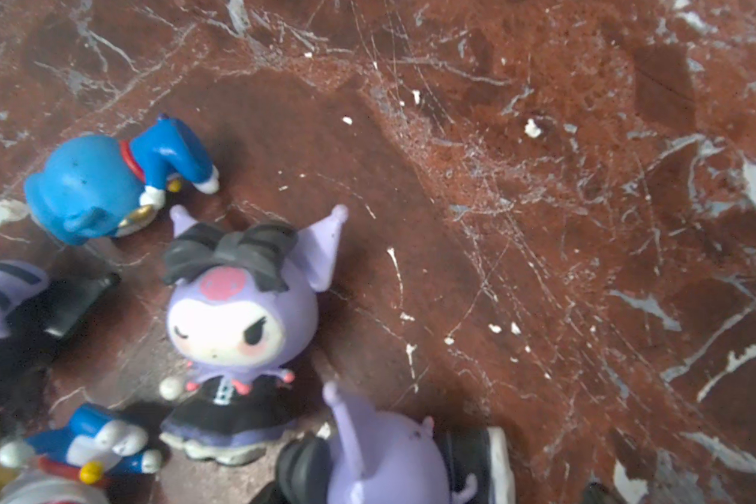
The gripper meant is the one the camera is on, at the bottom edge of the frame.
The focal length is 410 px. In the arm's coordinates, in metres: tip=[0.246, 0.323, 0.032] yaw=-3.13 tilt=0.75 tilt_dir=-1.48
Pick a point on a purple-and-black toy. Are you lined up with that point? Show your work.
Purple-and-black toy: pixel (249, 279)
Where the gripper would land if lowered straight down: (424, 500)
Offset right in the image ≈ -0.042 m
Offset up in the image ≈ 0.048 m
Image right, in the arm's axes = (cos(yaw), sin(yaw)) = (cos(-3.13), sin(-3.13)) = (-1.000, -0.012)
Image up, in the arm's axes = (-sin(yaw), cos(yaw)) = (0.012, -1.000)
Move = offset right × image right + offset up × image up = -0.042 × (-1.000, -0.012) + 0.048 × (0.012, -1.000) = (0.043, -0.047) m
Target = tip + move = (0.246, 0.323) + (0.043, -0.047) = (0.289, 0.276) m
Length of the move = √(0.043² + (-0.047)²) = 0.064 m
Lined up (within 0.02 m)? 0.064 ≥ 0.02, so no
